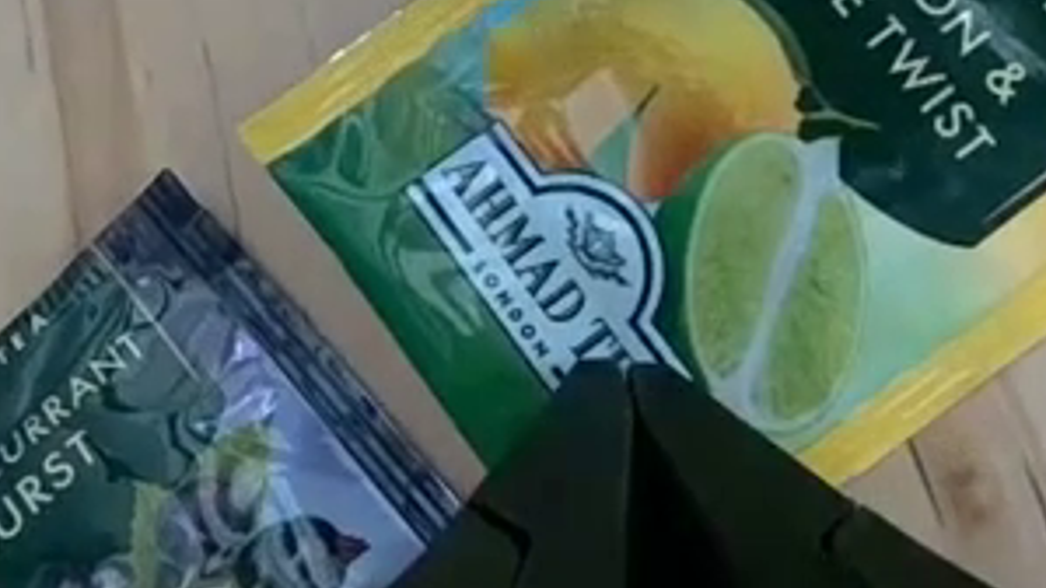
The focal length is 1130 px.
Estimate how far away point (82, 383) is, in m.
0.108
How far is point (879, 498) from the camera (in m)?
0.097
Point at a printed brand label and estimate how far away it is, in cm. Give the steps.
Pixel: (547, 232)
Endpoints: (476, 138), (639, 361)
Apparent span = sqrt((639 - 476)^2 + (361 - 138)^2) = 276 px
Actual span: about 2.6 cm
Depth = focal length * actual span / apparent span = 1130 * 2.6 / 276 = 10.6 cm
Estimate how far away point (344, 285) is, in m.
0.110
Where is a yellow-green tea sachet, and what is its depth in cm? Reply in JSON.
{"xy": [778, 155], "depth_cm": 10.4}
